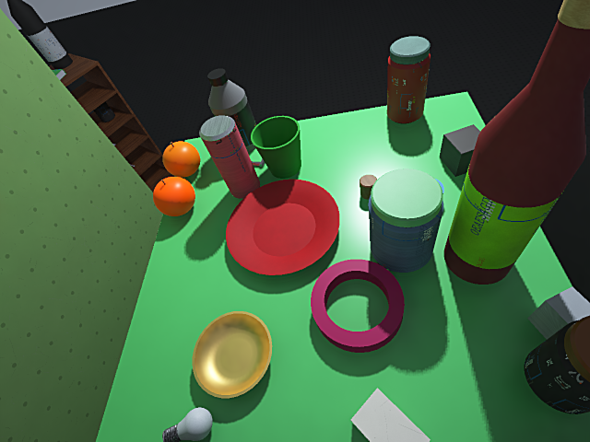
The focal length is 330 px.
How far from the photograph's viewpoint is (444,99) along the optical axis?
60.2 centimetres

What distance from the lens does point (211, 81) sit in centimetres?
53.0

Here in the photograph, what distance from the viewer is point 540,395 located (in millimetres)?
312

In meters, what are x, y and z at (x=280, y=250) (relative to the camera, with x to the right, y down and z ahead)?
(-0.021, 0.042, 0.478)

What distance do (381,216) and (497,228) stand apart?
10.7cm

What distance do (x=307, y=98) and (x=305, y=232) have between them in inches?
75.48

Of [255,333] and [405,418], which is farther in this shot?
[255,333]

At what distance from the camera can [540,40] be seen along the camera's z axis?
2.080 metres

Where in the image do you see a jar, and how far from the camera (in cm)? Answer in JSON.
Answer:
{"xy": [407, 78], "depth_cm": 51.2}

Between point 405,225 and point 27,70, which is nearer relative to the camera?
point 405,225

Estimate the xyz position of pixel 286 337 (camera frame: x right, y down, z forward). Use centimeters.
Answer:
(-1.1, 14.3, 40.7)

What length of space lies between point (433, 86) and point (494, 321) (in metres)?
2.004

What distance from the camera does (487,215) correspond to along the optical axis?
30.5 cm

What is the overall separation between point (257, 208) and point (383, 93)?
1.847 m

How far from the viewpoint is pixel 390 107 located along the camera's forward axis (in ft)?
1.880

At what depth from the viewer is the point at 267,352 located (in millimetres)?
386

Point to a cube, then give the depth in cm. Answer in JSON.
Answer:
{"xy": [459, 149], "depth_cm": 46.5}

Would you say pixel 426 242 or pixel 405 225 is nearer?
pixel 405 225

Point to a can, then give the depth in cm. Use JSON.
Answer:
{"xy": [230, 155], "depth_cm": 47.8}

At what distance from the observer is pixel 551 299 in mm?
325

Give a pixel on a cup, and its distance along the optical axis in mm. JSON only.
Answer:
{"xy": [275, 136], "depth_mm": 568}
